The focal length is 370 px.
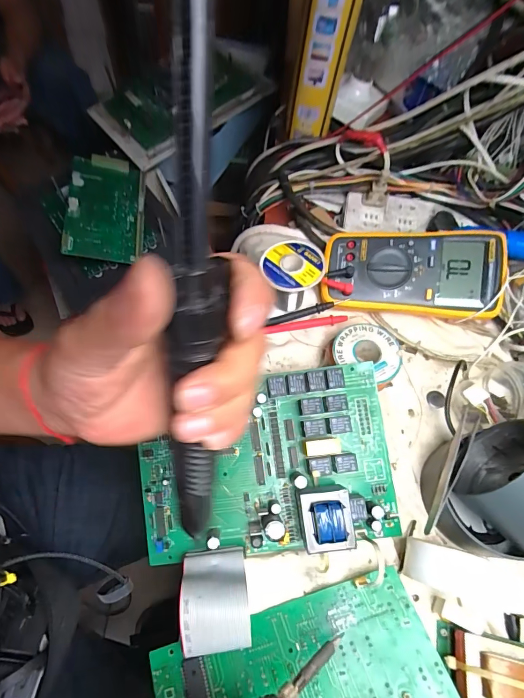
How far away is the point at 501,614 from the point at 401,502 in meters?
0.116

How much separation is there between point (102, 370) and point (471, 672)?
0.345 metres

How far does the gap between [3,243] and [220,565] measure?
117.3 centimetres

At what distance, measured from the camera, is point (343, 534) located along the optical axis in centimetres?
29.1

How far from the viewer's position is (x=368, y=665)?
0.265 meters

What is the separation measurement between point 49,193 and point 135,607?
0.870 metres

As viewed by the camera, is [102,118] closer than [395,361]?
No

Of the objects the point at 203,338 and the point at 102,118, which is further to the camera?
the point at 102,118

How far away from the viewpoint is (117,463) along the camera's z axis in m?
0.458

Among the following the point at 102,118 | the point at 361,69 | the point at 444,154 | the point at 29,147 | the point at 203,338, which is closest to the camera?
the point at 203,338

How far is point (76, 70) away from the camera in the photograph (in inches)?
35.88

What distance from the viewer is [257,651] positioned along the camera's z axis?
27.2cm

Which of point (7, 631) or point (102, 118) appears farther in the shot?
point (102, 118)

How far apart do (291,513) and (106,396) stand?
0.230 m

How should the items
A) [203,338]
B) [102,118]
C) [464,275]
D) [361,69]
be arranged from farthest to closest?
[102,118] > [361,69] > [464,275] > [203,338]

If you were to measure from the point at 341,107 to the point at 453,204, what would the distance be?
0.235m

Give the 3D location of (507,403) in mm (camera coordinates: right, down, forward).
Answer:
(249, 61, 403)

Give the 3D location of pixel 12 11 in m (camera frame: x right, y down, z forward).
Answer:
(-0.526, -0.695, 0.795)

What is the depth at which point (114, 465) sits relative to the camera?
455 millimetres

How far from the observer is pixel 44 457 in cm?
43.8

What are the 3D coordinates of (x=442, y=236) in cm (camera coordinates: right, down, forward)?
(18.3, -11.2, 41.8)

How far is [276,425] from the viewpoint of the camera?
1.118 ft

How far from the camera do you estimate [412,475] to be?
0.360 meters
